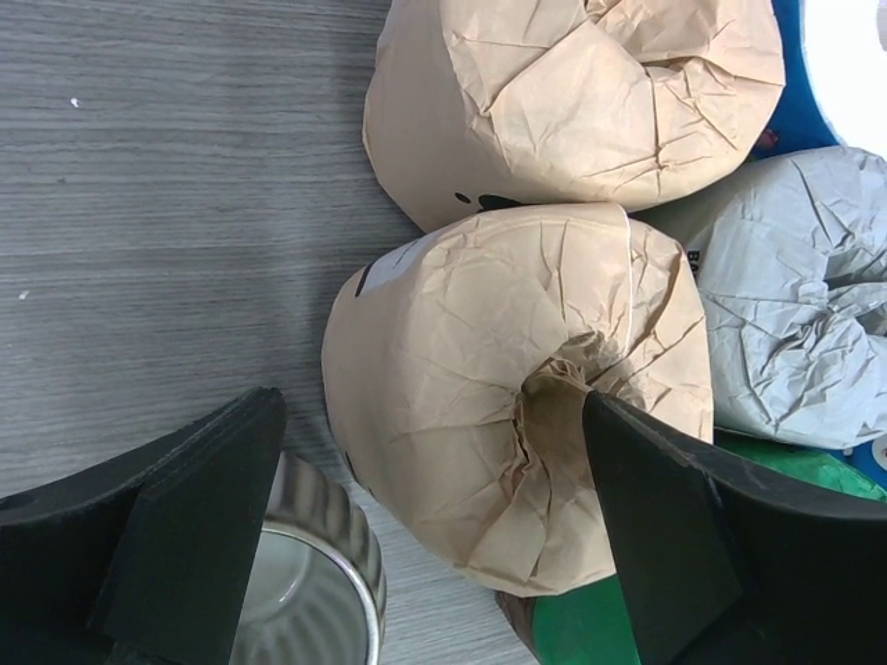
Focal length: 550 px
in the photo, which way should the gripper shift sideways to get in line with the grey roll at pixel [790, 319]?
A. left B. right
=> B
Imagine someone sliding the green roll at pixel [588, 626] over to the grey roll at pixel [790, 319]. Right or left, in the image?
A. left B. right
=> B
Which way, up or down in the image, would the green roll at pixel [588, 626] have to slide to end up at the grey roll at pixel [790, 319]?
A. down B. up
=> B
